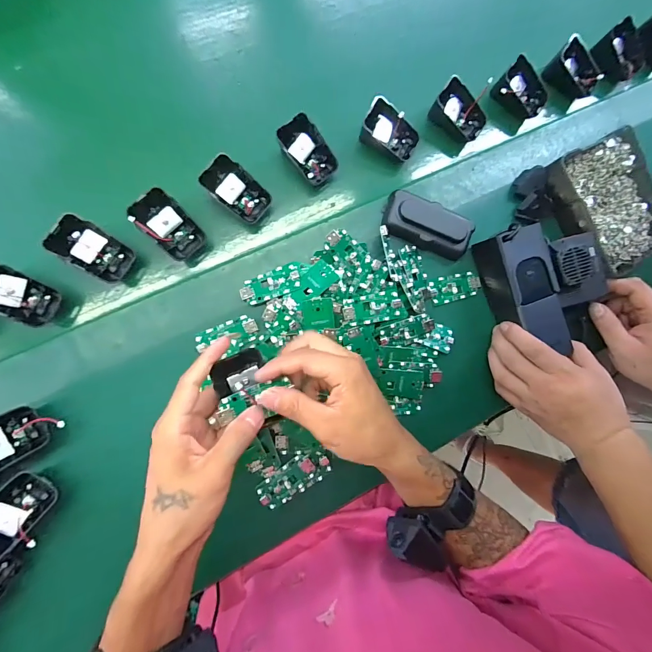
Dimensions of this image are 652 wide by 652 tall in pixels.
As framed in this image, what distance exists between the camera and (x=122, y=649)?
258mm

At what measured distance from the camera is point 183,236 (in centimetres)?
38.6

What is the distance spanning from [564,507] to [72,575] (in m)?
0.86

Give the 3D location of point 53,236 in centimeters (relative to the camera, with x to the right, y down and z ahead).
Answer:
(-25.5, -8.7, 35.3)

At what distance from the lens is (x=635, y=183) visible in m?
0.40

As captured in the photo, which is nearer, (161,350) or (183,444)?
(183,444)

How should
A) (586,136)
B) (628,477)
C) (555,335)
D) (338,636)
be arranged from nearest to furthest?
1. (338,636)
2. (628,477)
3. (555,335)
4. (586,136)

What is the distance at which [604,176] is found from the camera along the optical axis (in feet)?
1.35

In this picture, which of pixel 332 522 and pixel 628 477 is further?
pixel 332 522

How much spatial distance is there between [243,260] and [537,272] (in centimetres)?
32.5

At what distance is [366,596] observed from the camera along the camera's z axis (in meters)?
0.29

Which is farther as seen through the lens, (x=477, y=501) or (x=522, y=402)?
(x=522, y=402)

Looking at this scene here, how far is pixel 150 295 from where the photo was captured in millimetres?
395

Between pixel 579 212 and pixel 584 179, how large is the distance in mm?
57

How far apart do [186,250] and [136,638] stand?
0.32 meters

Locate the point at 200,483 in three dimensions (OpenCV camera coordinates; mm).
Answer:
(-86, 109, 259)

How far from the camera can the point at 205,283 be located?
38.5cm

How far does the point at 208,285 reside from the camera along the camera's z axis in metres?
0.38

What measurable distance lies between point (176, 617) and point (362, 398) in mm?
216

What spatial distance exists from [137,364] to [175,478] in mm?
172

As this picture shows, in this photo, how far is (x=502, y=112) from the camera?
0.44m

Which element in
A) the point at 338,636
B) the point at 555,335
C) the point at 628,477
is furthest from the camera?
the point at 555,335

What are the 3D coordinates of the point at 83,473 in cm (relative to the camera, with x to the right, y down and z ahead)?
(-24.5, 14.9, 39.0)
